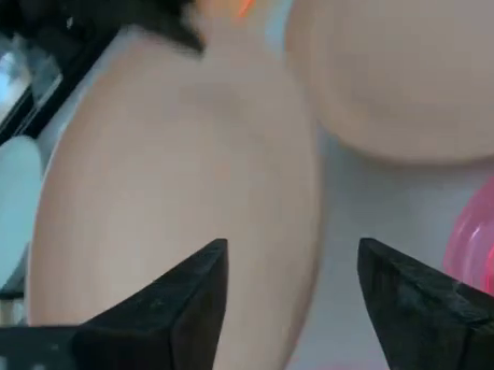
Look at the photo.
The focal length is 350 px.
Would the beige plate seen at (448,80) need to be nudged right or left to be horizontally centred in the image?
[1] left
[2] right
1
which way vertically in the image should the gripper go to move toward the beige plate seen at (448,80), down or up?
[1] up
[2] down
1
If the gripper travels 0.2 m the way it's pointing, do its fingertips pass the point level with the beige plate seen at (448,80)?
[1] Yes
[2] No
1
